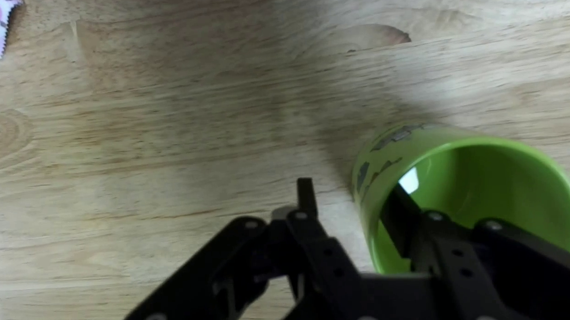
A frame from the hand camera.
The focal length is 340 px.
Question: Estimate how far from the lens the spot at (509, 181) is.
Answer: The image puts the spot at (509, 181) at a depth of 0.17 m.

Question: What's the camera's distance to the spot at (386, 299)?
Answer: Looking through the camera, the spot at (386, 299) is about 0.09 m away.

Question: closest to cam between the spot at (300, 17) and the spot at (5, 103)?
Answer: Looking at the spot at (300, 17) and the spot at (5, 103), what sits nearer the lens is the spot at (300, 17).

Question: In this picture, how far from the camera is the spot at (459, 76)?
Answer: The camera sees the spot at (459, 76) at a depth of 0.22 m.

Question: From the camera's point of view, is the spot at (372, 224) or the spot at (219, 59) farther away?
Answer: Comparing the spot at (372, 224) and the spot at (219, 59), the more distant object is the spot at (219, 59).

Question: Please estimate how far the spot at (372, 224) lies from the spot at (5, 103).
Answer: The actual distance between the spot at (372, 224) and the spot at (5, 103) is close to 0.28 m.

